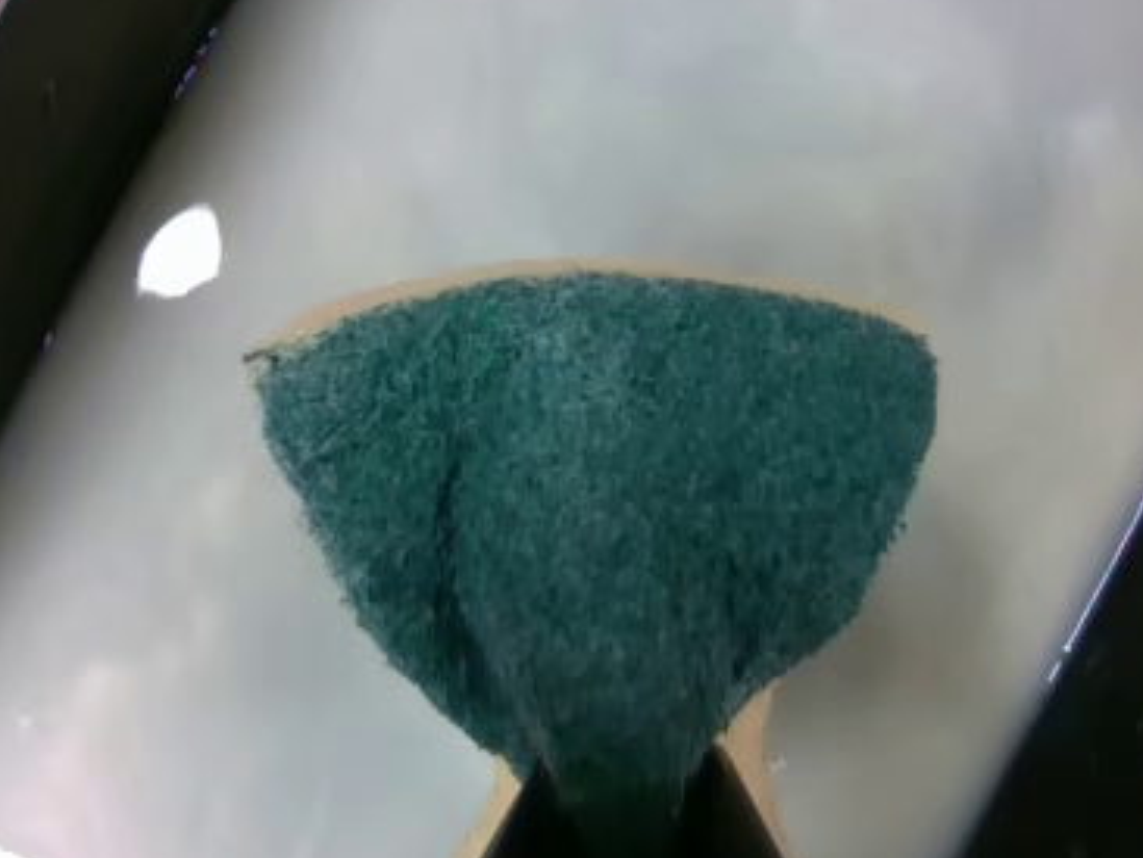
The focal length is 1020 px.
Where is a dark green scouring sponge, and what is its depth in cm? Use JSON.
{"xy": [598, 453], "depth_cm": 7.9}
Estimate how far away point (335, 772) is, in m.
0.162
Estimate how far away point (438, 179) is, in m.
0.157
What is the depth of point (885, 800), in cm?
17.6
